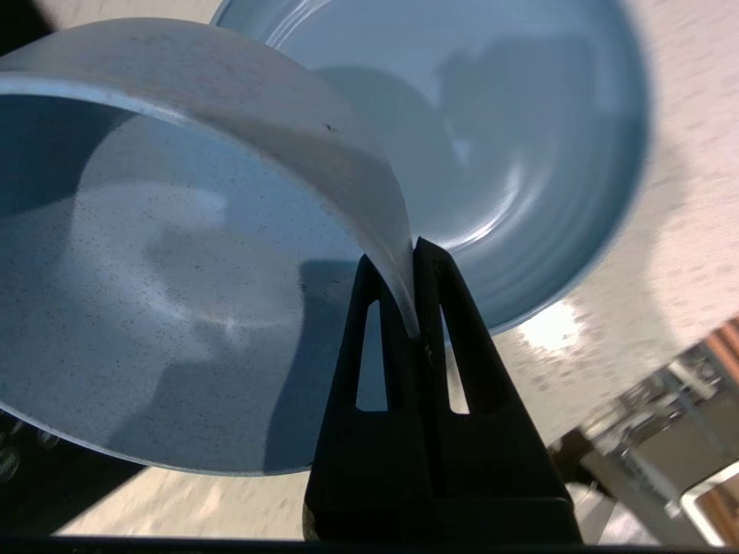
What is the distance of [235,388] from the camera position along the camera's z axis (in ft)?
0.575

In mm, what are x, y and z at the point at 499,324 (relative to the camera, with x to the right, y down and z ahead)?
(52, 19, 205)

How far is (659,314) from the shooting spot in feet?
0.697

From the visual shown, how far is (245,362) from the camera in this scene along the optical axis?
180mm

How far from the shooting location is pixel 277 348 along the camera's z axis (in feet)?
0.598

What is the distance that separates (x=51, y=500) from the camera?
0.810 ft

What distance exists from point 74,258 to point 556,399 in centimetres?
19.7

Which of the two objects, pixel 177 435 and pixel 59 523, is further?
pixel 59 523

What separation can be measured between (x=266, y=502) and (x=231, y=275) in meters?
0.124

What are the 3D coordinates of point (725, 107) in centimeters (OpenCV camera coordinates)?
(14.5, -6.9, 20.8)

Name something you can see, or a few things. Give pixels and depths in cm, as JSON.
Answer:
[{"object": "small light-blue round bowl", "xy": [94, 293], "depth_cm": 16.7}]

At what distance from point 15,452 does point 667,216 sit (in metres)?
0.331

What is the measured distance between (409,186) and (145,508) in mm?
208

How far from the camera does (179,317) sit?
0.181 m

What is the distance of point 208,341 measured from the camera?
0.597ft

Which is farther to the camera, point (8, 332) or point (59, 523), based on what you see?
point (59, 523)

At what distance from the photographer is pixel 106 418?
15.9 cm

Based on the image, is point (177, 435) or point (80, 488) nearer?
point (177, 435)
